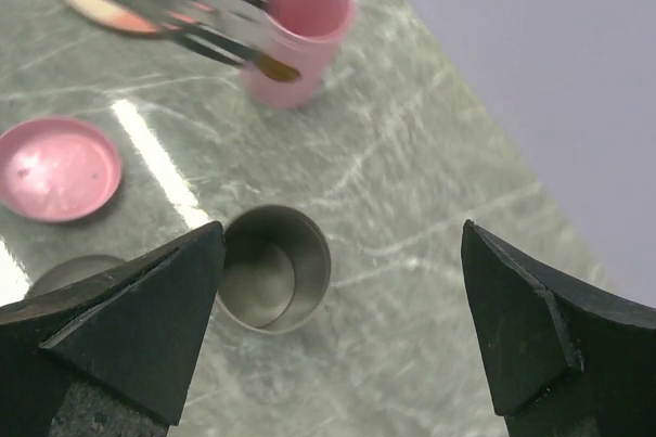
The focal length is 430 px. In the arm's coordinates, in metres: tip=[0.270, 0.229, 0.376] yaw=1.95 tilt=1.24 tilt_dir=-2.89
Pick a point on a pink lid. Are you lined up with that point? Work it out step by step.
Pink lid: pixel (61, 170)
Going straight down, the gripper lands at: (240, 299)
Error right in the picture ≈ -0.197 m
Error up in the picture ≈ 0.124 m
Picture right, in the arm's axes = (cos(yaw), sin(yaw)) = (cos(1.95), sin(1.95)) = (-0.370, 0.929)
Picture up, in the arm's axes = (-sin(yaw), cos(yaw)) = (-0.929, -0.370)
Move = error right × picture right + error up × picture up = -0.197 × (-0.370, 0.929) + 0.124 × (-0.929, -0.370) = (-0.042, -0.229) m
Goal = tip + move = (0.270, 0.229) + (-0.042, -0.229) = (0.228, 0.000) m
Length of the move = √((-0.042)² + (-0.229)²) = 0.233 m
Lined up (within 0.02 m)? 0.233 ≥ 0.02, so no
